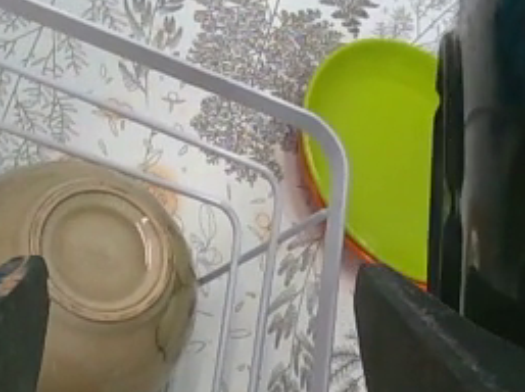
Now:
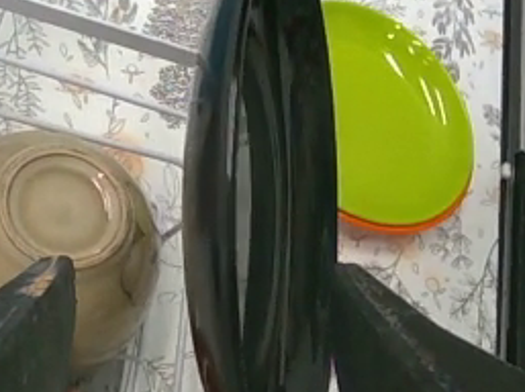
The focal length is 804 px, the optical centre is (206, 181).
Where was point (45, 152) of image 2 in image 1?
[85, 187]
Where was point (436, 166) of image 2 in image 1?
hidden
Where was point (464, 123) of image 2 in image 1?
hidden
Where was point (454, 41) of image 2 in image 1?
hidden
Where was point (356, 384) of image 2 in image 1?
on the gripper
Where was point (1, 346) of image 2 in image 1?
on the gripper
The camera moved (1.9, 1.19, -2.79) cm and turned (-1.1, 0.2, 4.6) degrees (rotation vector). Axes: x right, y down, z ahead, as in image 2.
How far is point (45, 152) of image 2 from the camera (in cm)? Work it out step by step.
Same point in image 1: (85, 187)
Lens distortion: small
With the camera's turn undone = (85, 187) rotated by (1.1, -0.2, -4.6) degrees = (82, 181)
Parallax in x = 82 − 45 = 37 px
Pixels from centre = 82 − 206 = -124 px
Depth = (focal length × move right − pixels from centre × move ahead) ÷ parallax = (804 × 1.9 − (-124) × (-2.79)) ÷ 37 = (1527.6 − 345.96) ÷ 37 = 1181.64 ÷ 37 = 31.9 cm
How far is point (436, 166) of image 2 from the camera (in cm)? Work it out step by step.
Same point in image 1: hidden, so can't triangulate
Depth ≈ 48.7 cm
